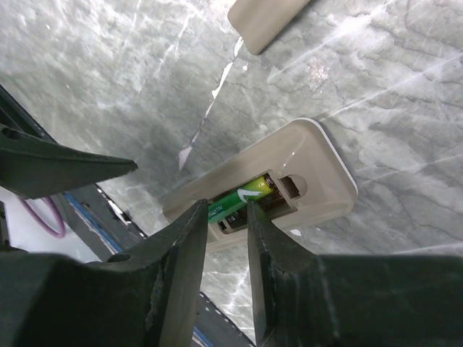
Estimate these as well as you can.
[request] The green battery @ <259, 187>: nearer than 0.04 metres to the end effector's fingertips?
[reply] yep
